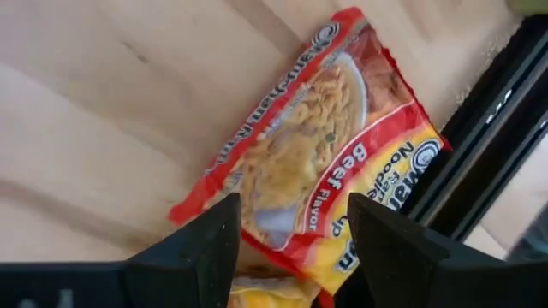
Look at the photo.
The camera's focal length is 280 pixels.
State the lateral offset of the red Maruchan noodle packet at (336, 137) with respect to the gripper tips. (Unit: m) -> right by 0.020
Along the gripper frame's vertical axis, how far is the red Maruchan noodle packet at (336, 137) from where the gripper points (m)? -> up by 0.018
